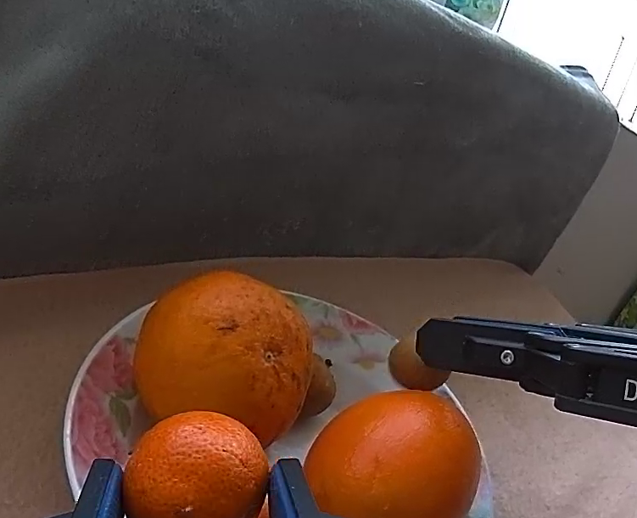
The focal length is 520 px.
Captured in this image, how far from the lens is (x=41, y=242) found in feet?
0.69

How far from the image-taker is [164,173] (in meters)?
0.23

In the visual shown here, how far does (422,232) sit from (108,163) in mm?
238

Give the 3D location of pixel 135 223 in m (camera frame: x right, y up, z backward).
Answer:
(-0.086, 0.018, -0.237)

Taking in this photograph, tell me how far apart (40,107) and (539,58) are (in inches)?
13.10

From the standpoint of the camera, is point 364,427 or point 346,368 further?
point 346,368

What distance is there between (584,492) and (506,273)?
219 mm

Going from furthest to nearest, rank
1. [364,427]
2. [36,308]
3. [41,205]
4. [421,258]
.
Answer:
[421,258], [36,308], [41,205], [364,427]

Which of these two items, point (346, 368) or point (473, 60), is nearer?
point (346, 368)

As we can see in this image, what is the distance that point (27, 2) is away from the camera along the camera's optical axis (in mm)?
163

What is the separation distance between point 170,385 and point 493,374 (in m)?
0.12

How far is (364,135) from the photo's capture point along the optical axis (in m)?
0.29

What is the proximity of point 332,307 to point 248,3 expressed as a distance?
0.507 feet

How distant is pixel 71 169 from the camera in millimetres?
197

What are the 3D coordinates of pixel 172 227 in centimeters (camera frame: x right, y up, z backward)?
(-7.2, 1.7, -25.3)

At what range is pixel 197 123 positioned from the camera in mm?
223

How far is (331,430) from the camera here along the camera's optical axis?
0.18m

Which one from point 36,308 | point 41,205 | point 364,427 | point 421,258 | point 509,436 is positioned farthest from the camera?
point 421,258

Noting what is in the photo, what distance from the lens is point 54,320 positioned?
22.4 centimetres

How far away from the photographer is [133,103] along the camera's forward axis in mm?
200

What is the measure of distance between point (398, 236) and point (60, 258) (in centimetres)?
22.7

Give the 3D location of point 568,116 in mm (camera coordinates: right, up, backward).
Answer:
(205, 118, -376)

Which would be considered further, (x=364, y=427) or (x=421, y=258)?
(x=421, y=258)
